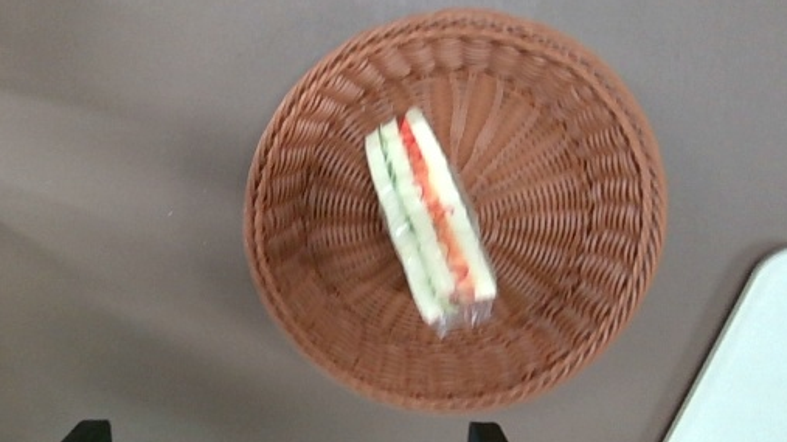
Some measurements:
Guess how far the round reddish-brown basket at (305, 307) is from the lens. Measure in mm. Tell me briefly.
470 mm.
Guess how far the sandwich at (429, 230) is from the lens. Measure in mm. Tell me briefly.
381 mm.
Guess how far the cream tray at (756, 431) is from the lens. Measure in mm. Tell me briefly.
505 mm.
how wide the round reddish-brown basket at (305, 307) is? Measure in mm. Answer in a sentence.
It measures about 290 mm.
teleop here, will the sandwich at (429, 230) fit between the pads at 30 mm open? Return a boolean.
False
